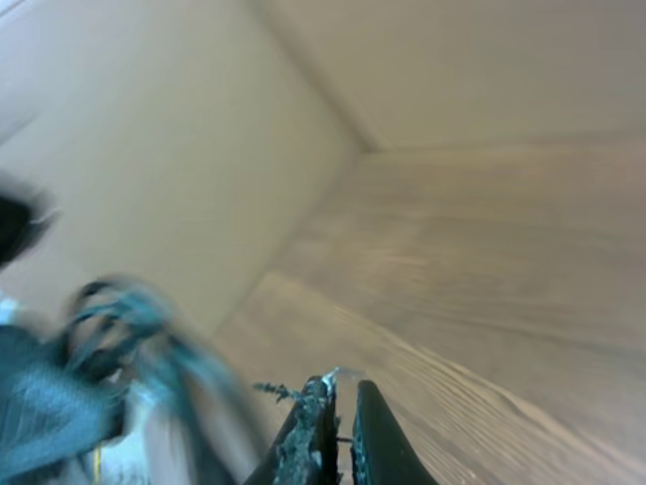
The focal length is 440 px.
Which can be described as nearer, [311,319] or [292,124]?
[311,319]

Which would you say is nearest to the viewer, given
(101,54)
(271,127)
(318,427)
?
(318,427)

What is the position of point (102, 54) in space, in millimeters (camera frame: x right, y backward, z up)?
(-425, -869, 364)

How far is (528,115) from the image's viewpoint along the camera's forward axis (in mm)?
635

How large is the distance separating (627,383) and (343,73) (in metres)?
0.760

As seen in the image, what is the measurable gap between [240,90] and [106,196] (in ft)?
1.162

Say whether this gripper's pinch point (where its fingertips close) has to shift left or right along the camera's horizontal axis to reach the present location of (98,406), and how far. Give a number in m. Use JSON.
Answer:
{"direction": "left", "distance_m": 0.087}

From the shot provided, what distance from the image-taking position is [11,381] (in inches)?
6.44

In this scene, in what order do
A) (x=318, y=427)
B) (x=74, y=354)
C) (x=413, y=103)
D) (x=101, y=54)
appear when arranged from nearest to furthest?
(x=318, y=427), (x=74, y=354), (x=413, y=103), (x=101, y=54)

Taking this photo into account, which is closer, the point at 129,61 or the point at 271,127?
the point at 129,61

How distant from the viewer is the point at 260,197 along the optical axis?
1.026 meters

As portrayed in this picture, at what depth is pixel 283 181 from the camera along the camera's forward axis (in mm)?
1044

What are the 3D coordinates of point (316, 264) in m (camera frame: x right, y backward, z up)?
(-0.011, -0.885, -0.045)

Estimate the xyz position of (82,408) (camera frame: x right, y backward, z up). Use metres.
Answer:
(-0.086, -0.163, -0.060)

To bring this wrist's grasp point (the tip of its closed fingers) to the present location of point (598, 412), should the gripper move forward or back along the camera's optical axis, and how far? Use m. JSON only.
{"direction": "forward", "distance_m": 0.257}

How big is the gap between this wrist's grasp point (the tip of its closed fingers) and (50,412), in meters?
0.127

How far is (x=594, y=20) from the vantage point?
1.520 feet

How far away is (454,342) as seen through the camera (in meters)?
0.509

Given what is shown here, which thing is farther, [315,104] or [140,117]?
[315,104]

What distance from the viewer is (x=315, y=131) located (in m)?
1.053

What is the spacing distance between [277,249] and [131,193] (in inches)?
13.33

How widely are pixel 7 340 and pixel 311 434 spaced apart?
18.2 cm

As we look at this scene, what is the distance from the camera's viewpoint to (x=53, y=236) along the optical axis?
2.850 ft

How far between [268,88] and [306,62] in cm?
11.0

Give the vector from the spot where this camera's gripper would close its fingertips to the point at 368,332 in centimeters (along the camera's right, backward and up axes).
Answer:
(6.0, -53.8, -9.5)

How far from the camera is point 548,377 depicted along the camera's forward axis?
0.401 meters

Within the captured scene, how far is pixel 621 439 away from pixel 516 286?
200 mm
